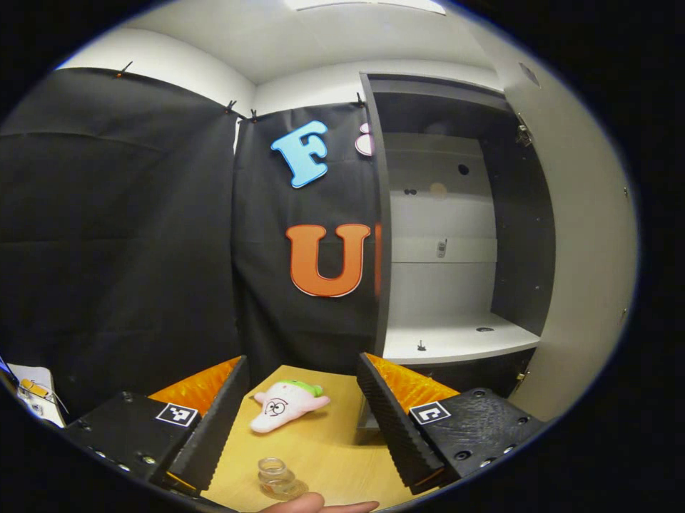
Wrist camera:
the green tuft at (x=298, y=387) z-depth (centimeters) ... 49
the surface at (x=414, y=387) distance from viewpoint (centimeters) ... 10
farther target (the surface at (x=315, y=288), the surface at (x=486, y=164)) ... surface at (x=315, y=288)
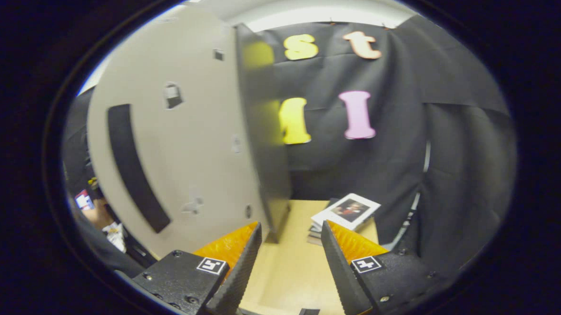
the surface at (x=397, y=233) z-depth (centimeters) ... 78
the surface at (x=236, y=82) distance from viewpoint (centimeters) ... 35
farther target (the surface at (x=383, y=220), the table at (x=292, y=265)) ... surface at (x=383, y=220)
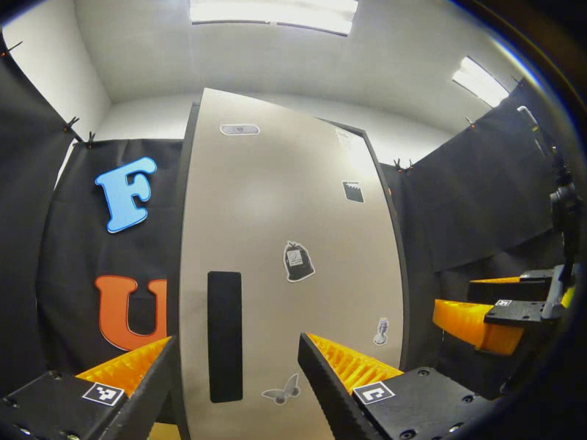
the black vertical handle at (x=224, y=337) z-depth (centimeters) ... 19
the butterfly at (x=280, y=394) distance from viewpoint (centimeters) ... 19
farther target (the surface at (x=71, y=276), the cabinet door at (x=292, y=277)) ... surface at (x=71, y=276)
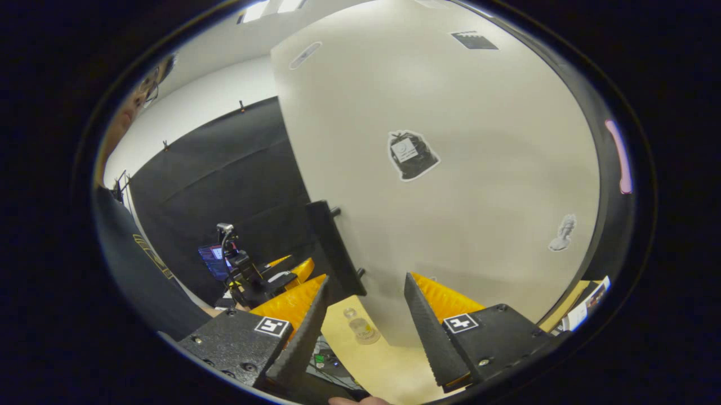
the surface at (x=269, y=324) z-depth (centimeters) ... 6
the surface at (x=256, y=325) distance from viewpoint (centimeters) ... 5
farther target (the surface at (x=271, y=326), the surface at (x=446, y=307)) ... surface at (x=446, y=307)
